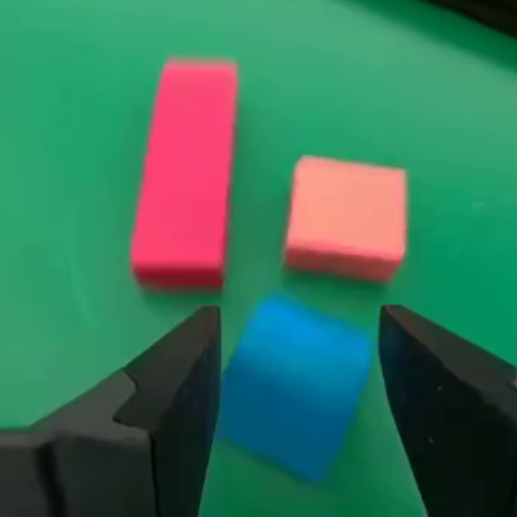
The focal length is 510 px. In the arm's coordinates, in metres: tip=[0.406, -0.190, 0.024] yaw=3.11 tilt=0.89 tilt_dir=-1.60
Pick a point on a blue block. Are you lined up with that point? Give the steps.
Blue block: pixel (289, 380)
Spot straight below the gripper: (292, 341)
Gap right in the picture ~ -0.001 m
Gap up in the picture ~ -0.009 m
Picture right, in the arm's axes = (cos(yaw), sin(yaw)) = (cos(3.11), sin(3.11)) = (-1.000, 0.032)
Picture up, in the arm's axes = (-sin(yaw), cos(yaw)) = (-0.032, -1.000)
Move = gap right * picture right + gap up * picture up = -0.001 * (-1.000, 0.032) + (-0.009) * (-0.032, -1.000) = (0.001, 0.009) m
Goal = tip + move = (0.406, -0.190) + (0.001, 0.009) = (0.407, -0.181) m
Length of the move = sqrt(0.001**2 + 0.009**2) = 0.009 m
Lined up (within 0.02 m)? 0.009 < 0.02, so yes
